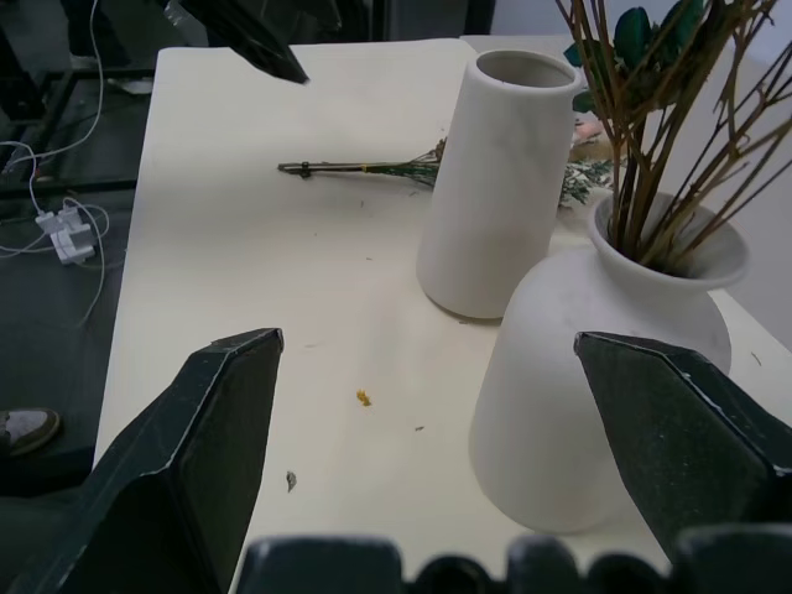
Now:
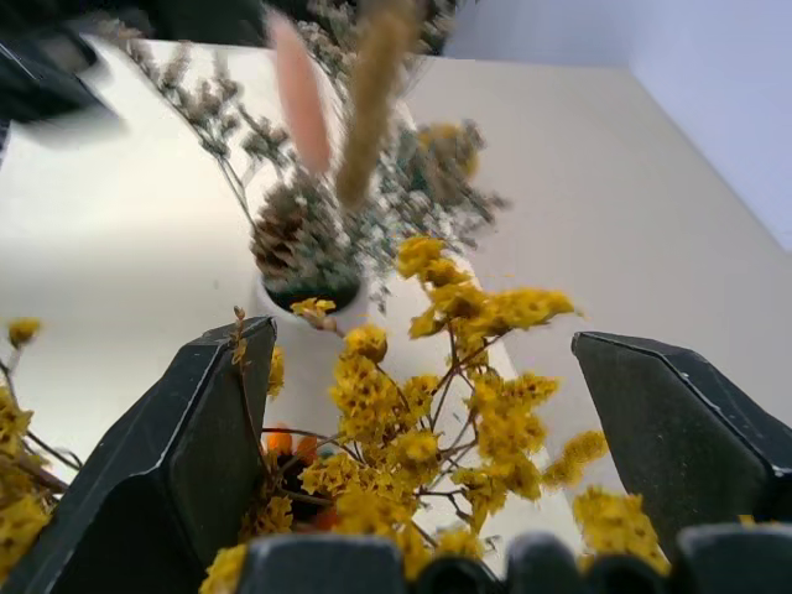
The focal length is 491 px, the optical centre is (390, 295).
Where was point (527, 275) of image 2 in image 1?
hidden
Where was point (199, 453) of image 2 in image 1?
on the gripper
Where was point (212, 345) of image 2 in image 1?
on the gripper
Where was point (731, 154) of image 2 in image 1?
out of view
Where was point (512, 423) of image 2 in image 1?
out of view
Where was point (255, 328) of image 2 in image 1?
on the gripper
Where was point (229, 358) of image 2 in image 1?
on the gripper
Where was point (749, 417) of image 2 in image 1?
on the gripper
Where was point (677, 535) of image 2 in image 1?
on the gripper
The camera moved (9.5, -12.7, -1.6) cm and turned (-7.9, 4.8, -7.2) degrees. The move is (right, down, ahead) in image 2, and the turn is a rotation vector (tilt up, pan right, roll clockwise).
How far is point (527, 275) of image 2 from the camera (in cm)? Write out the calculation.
Match in image 1: hidden, so can't triangulate
Depth by eye: about 46.7 cm
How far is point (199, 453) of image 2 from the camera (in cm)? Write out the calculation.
Match in image 1: it moves with the camera, so can't triangulate
Depth by eye: about 6.4 cm
